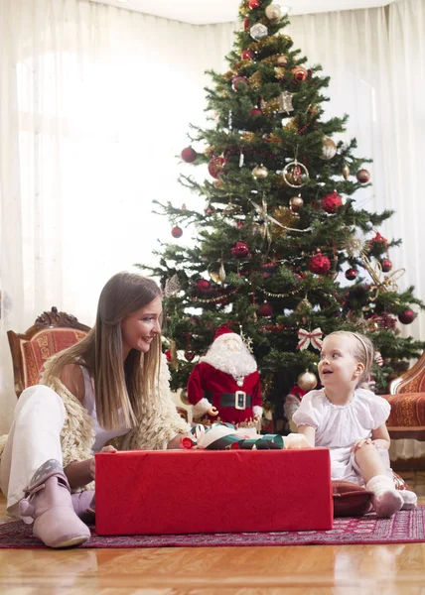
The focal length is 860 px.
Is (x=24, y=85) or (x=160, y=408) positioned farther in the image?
(x=24, y=85)

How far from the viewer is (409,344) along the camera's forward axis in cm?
492

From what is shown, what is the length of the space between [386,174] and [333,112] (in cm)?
61

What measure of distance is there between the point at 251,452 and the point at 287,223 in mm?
2582

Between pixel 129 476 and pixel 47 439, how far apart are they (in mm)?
258

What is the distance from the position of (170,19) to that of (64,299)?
2.29 meters

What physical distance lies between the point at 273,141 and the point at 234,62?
0.62 metres

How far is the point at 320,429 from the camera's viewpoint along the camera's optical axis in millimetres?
3172

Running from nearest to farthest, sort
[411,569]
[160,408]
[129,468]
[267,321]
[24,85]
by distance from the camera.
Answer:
[411,569]
[129,468]
[160,408]
[267,321]
[24,85]

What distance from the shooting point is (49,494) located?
2307 mm

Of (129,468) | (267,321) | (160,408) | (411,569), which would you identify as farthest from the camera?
(267,321)

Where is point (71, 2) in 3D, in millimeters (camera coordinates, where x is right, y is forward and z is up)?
(-966, 5910, 2031)

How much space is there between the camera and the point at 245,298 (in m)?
4.71

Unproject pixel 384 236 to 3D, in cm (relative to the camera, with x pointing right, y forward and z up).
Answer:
(122, 611, 43)

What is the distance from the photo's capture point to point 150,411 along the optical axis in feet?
9.68

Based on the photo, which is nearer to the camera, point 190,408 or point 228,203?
point 228,203

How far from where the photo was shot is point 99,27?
6.02 metres

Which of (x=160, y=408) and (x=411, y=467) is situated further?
(x=411, y=467)

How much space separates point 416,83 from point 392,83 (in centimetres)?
17

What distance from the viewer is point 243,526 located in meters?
2.47

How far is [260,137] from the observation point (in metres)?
4.97

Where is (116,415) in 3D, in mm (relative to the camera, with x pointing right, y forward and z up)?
(-316, 2834, -388)

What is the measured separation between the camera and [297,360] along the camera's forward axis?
15.0 feet
